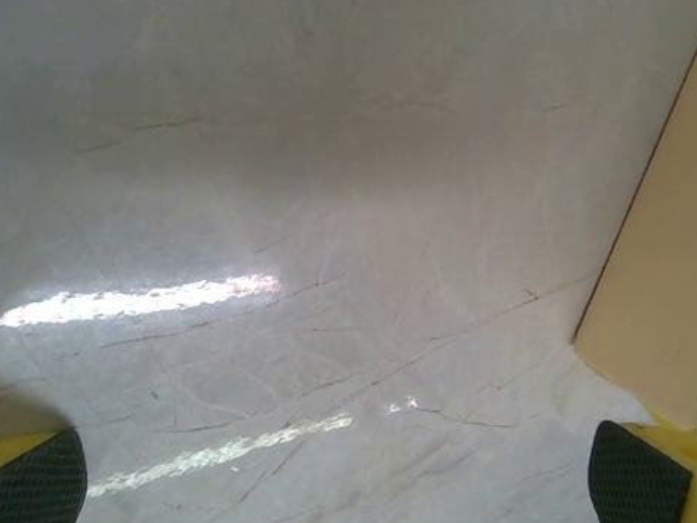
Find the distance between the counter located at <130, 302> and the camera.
0.086 m

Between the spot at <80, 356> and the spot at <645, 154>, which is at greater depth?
The spot at <645, 154>

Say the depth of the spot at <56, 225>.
0.074 m

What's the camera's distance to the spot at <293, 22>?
0.081 m

